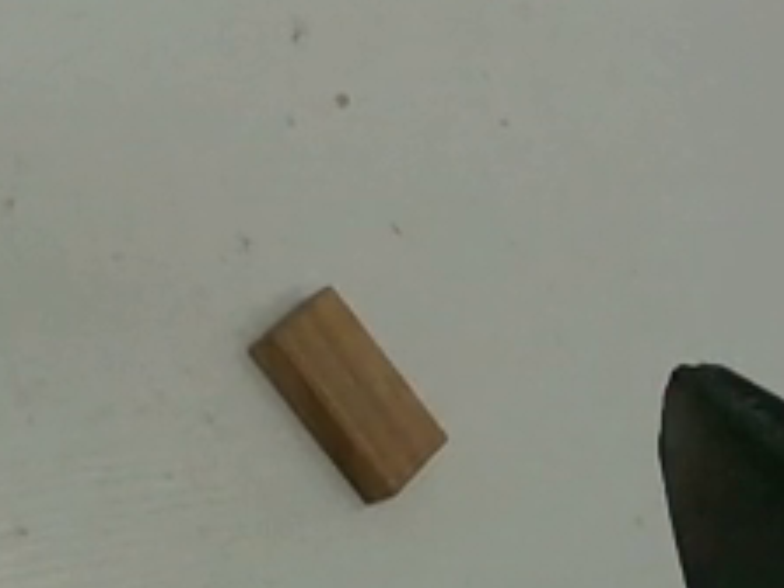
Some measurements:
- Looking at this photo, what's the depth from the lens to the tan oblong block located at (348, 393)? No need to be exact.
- 41 centimeters
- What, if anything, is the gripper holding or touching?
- The gripper does not appear to be holding or touching anything.
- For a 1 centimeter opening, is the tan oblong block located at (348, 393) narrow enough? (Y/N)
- N
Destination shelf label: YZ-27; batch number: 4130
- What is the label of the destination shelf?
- YZ-27
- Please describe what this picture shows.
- A brown wooden block rests on a pale, lightly speckled surface, with part of a dark gripper finger visible at the lower right.
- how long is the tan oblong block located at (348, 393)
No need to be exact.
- 6 centimeters
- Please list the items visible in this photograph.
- A wooden block and a dark gripper finger
